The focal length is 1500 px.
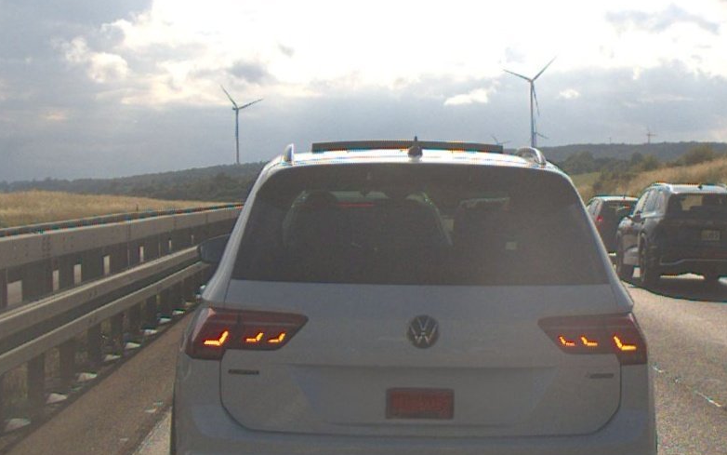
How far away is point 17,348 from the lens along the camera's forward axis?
8990 millimetres

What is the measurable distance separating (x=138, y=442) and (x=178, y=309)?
449 inches

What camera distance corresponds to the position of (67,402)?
37.5 ft

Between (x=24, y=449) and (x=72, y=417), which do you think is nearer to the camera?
(x=24, y=449)

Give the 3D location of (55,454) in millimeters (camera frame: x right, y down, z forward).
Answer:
(-1814, 1271, 8905)

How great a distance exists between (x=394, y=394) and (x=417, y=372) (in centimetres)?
11

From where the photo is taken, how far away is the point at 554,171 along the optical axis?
206 inches

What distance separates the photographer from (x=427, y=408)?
521cm

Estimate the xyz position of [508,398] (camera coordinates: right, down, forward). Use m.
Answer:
(0.52, 0.58, 5.37)

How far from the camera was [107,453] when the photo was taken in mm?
8699

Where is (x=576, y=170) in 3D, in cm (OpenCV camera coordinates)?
(79, -20, 554)

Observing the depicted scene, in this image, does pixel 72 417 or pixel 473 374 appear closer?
pixel 473 374

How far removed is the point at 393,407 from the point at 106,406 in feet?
19.4

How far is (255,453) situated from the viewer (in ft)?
17.3

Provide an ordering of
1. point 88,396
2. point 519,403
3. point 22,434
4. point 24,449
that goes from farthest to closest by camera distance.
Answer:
point 88,396, point 22,434, point 24,449, point 519,403

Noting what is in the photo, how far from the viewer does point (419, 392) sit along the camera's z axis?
506 centimetres

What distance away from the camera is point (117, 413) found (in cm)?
1016

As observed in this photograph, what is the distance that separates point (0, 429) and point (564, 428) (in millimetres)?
5936

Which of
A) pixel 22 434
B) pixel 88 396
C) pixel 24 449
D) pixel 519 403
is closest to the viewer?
pixel 519 403

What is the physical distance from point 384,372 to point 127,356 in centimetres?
952

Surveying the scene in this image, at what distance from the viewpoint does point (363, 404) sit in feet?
16.6

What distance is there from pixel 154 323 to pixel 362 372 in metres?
13.0
